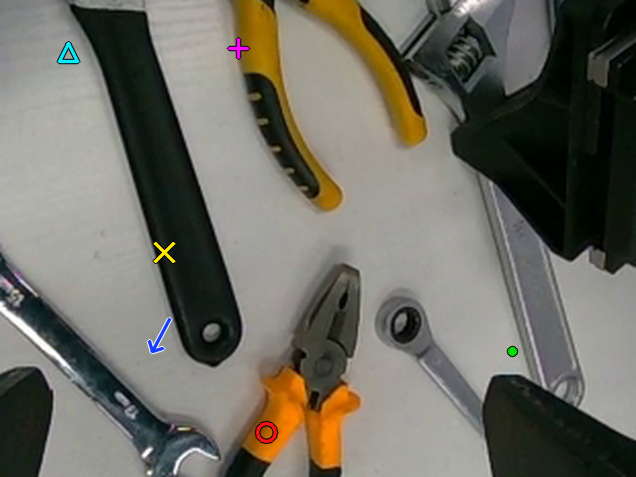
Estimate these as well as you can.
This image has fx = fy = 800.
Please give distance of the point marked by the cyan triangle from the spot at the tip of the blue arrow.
It's about 10.7 centimeters.

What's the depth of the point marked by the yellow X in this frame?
Somewhere near 28.1 centimeters.

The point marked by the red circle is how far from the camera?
Close to 30.7 centimeters.

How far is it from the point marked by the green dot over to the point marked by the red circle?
Estimated: 13.6 centimeters.

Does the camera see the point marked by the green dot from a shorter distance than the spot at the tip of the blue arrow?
no

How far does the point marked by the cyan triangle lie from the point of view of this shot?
Around 26.0 centimeters.

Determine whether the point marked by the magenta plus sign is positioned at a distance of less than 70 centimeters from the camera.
yes

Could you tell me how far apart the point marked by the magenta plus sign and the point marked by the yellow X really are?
I get 7.6 centimeters.

